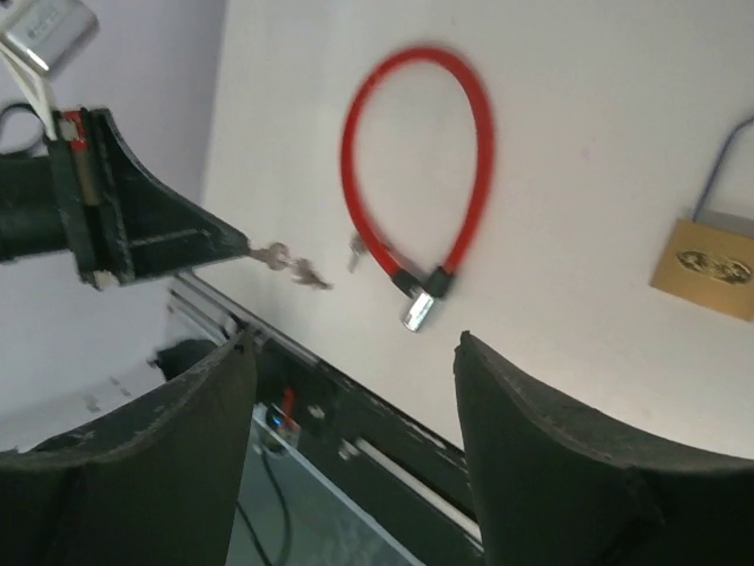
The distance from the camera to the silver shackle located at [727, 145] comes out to twelve inches.
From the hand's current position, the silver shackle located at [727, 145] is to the right.
